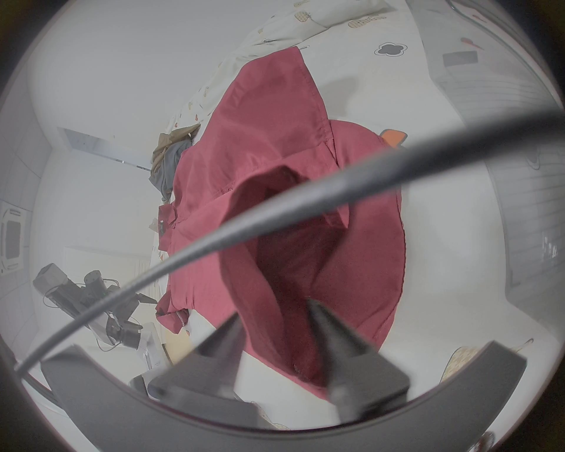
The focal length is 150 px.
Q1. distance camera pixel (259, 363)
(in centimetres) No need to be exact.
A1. 15 centimetres

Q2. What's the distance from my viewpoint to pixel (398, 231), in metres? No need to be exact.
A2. 0.09 metres

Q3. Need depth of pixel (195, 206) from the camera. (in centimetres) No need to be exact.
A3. 33 centimetres

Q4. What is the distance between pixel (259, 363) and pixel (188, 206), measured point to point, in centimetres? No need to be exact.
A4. 39 centimetres

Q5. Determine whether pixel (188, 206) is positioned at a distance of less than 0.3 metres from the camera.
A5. no

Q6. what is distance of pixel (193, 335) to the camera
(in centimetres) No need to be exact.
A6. 29 centimetres

